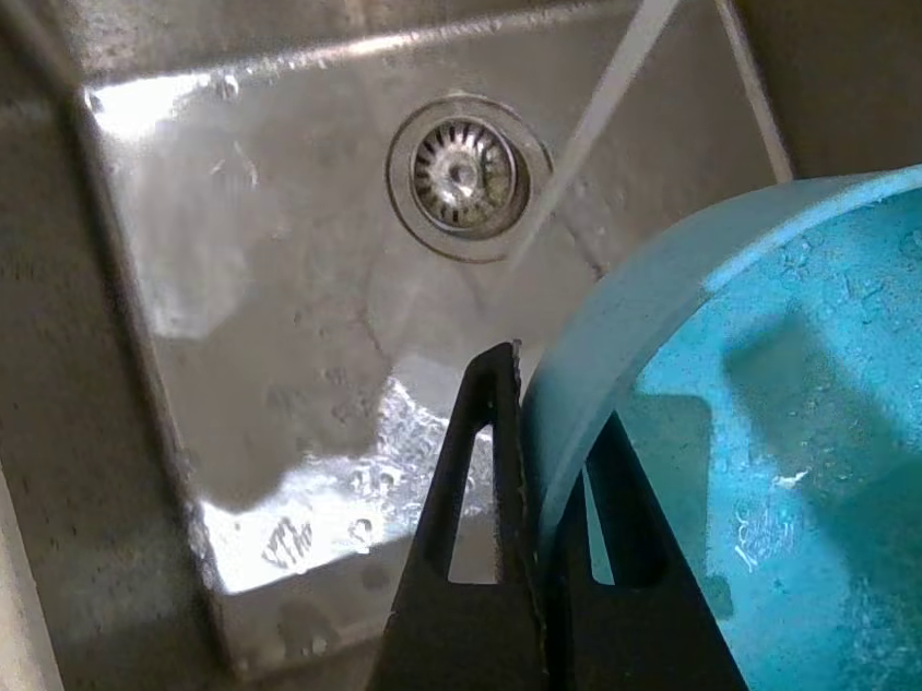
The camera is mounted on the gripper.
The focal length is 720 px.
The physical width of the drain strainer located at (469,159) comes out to 0.10 m.
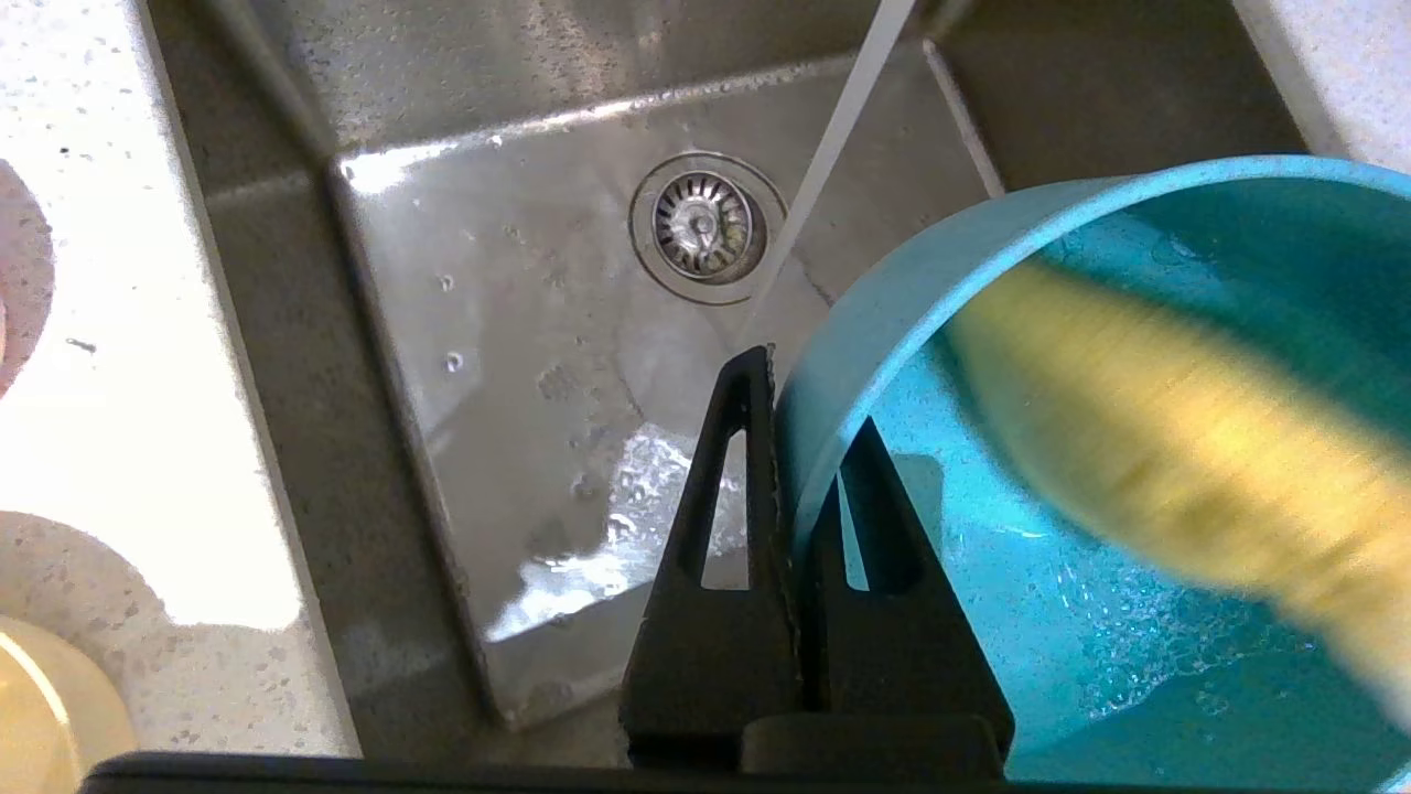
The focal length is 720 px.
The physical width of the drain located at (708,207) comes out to 0.10 m.
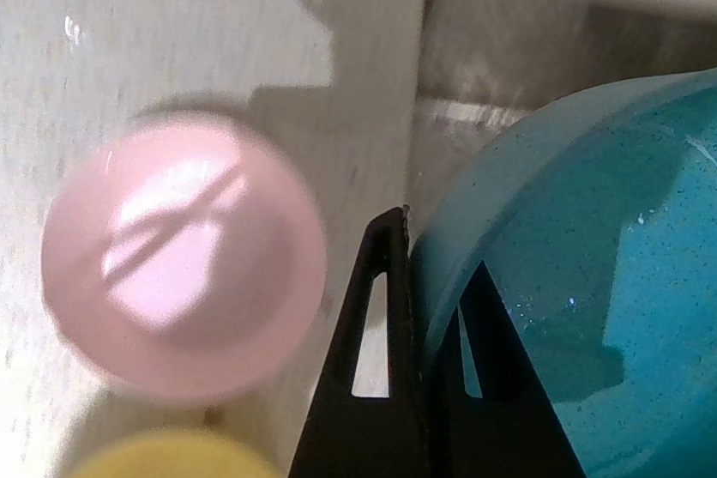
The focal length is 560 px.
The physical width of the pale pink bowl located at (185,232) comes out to 0.12 m.
